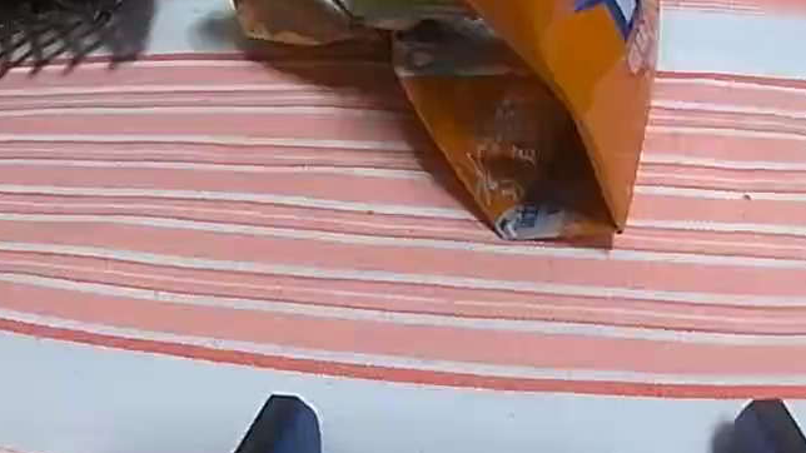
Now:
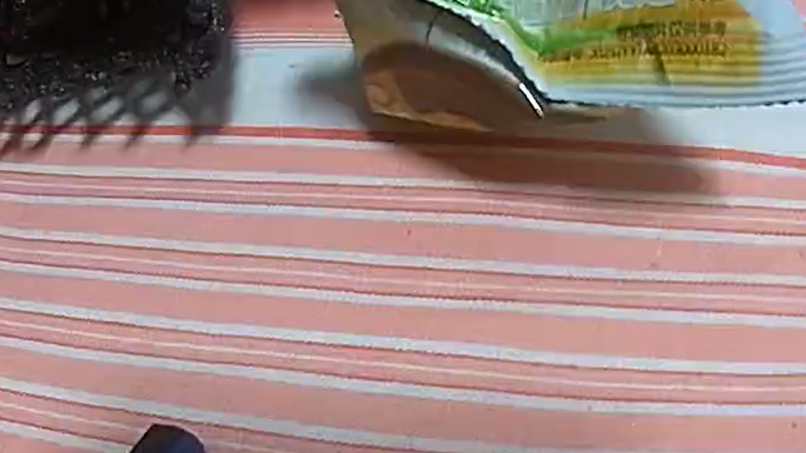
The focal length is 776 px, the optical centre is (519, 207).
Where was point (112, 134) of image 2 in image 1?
[53, 65]
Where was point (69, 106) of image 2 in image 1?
[23, 47]
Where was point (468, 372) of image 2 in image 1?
[297, 218]
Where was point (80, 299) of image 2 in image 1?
[17, 180]
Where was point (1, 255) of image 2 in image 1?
out of view
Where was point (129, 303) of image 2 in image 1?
[53, 180]
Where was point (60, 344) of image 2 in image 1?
out of view
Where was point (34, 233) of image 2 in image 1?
out of view
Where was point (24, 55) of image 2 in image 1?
out of view
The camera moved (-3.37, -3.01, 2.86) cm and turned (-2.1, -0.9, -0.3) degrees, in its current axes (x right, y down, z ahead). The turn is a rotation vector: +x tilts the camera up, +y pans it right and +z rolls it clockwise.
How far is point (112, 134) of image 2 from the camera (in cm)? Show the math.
Same point in image 1: (53, 65)
Lens distortion: too large to triangulate
Estimated depth ≈ 15.4 cm
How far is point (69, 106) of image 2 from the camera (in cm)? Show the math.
Same point in image 1: (23, 47)
Lens distortion: too large to triangulate
Estimated depth ≈ 15.9 cm
